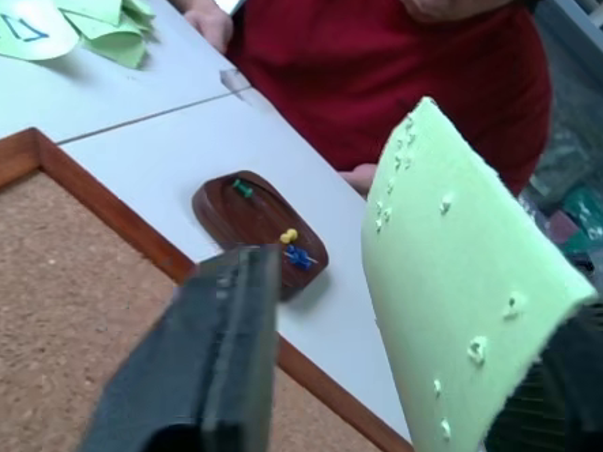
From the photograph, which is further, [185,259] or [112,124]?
[112,124]

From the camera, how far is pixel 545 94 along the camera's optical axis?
0.794 m

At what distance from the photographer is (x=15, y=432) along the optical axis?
0.493 feet

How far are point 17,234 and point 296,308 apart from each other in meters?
0.165

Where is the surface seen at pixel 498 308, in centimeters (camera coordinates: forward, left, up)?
(6.2, -2.3, -1.0)

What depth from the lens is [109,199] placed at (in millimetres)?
245

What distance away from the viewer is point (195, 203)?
1.067ft

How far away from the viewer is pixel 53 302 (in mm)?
189

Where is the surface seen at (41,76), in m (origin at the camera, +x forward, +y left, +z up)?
(0.316, 0.154, 0.088)

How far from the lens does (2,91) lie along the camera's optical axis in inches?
10.87

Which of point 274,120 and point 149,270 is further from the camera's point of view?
point 274,120

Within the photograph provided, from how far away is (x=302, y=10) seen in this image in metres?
0.717

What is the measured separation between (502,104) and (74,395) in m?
0.730

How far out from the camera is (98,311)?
20.1cm

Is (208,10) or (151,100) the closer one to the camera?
(151,100)

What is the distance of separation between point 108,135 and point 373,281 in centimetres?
25.8

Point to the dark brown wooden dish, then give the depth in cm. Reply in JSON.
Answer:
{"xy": [259, 233], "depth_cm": 33.6}

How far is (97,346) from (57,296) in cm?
2.4
